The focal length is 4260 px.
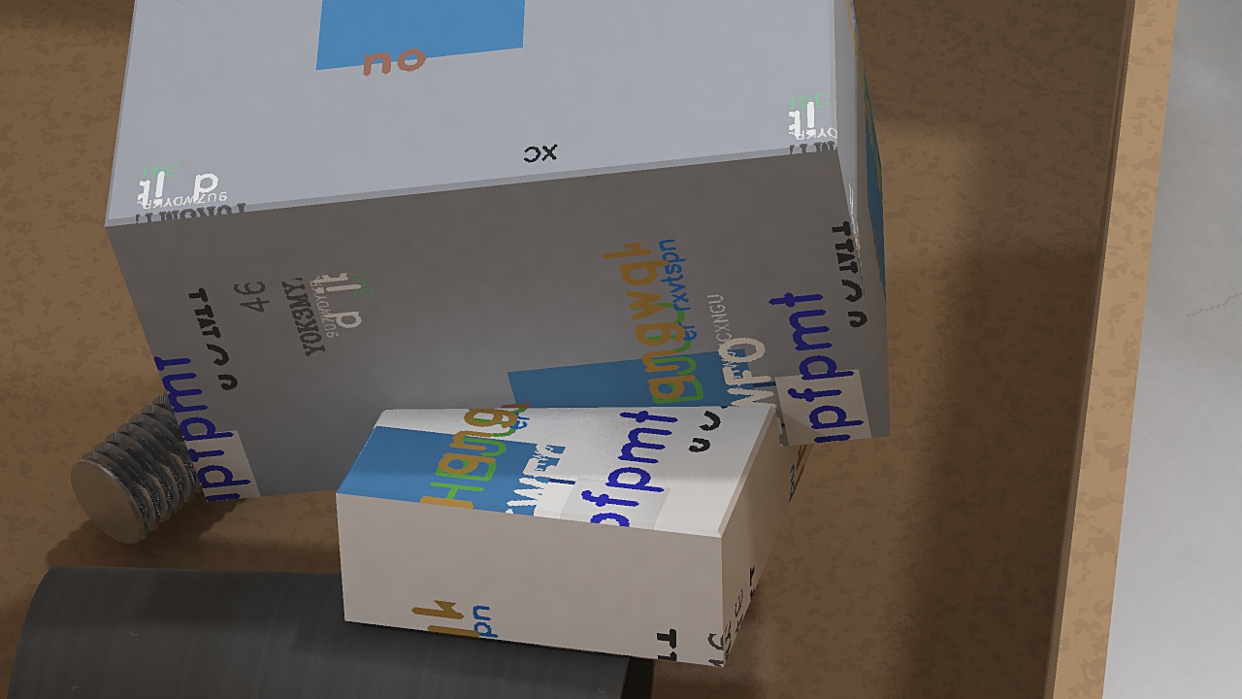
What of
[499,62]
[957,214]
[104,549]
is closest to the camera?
[499,62]

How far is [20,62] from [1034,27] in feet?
0.719

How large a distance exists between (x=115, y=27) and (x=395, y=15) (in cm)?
21.5

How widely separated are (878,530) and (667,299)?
0.133 meters

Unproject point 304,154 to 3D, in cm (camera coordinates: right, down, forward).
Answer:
(-5.2, -3.2, 70.0)

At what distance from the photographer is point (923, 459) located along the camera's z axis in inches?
33.07

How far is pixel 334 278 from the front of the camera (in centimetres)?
70.6

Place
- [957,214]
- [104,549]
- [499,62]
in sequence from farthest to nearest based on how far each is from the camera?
[957,214]
[104,549]
[499,62]

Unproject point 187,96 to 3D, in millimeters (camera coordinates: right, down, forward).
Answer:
(-73, -42, 714)

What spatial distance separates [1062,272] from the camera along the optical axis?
2.871 ft

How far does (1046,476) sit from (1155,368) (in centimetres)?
4.0

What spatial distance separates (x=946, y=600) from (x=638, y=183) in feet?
0.522

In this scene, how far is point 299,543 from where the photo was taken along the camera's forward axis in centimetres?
82.4

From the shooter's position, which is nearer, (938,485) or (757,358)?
(757,358)

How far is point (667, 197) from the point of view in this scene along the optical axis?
69.1 centimetres

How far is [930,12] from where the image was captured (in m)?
0.928

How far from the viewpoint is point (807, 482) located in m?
0.836

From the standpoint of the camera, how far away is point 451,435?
0.723m

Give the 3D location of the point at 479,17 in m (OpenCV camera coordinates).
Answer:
(-0.024, -0.056, 0.715)

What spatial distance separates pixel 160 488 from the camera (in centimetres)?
80.7

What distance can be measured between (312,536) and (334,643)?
104mm

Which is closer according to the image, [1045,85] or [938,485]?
[938,485]

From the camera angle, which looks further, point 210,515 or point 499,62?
point 210,515
